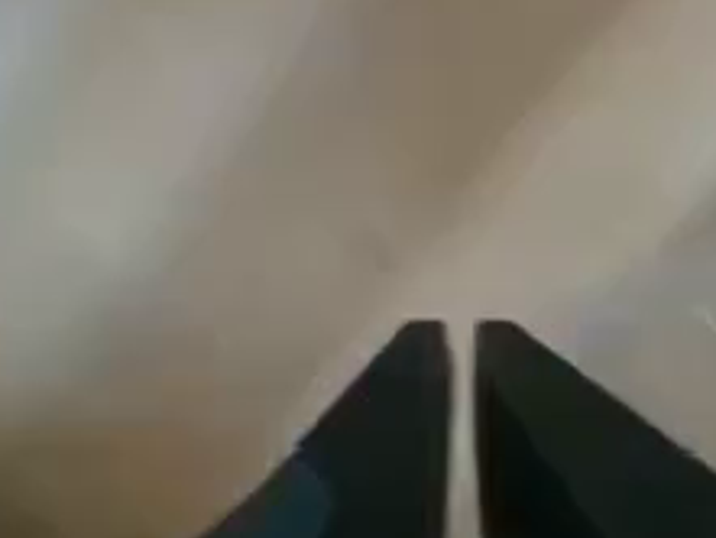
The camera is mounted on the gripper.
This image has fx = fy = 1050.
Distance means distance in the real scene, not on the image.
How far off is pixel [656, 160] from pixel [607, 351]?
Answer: around 3.5 cm
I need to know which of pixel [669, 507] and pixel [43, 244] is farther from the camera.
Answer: pixel [43, 244]
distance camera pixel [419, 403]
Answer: around 8.5 cm
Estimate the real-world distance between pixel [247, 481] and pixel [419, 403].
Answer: around 11.2 cm
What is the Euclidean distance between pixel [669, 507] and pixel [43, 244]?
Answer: around 12.6 cm
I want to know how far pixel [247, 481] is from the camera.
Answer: around 19.1 cm
